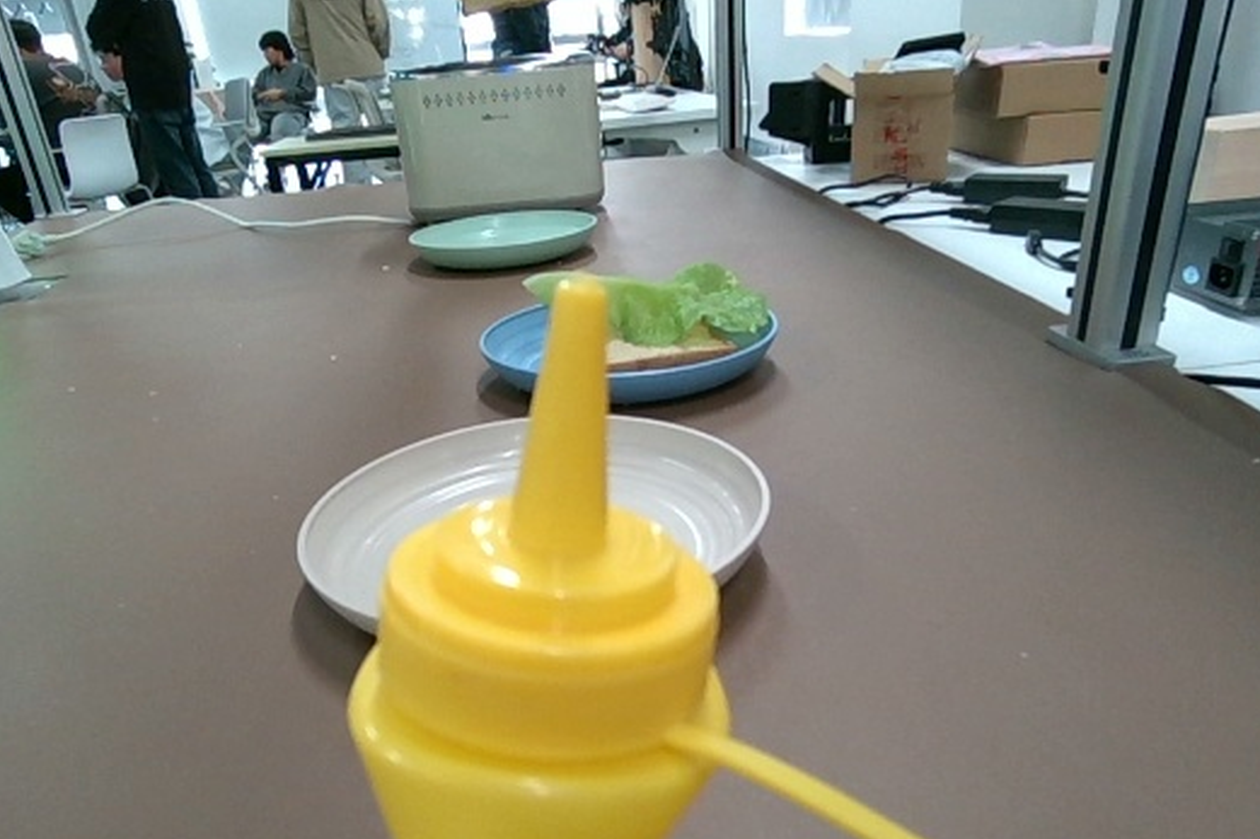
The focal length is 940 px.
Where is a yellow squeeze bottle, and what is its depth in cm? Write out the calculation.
Location: (540, 656)
Endpoints: (383, 614), (699, 788)
Span in the image = sqrt((699 - 383)^2 + (788 - 614)^2) = 361 px
Real span ≈ 3.6 cm
Distance from the camera = focal length * real span / span in the image = 940 * 3.6 / 361 = 9.4 cm
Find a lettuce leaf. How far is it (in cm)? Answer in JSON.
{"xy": [649, 310], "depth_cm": 61.3}
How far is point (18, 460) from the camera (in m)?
0.566
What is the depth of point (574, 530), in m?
0.095
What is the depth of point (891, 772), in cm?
28.0
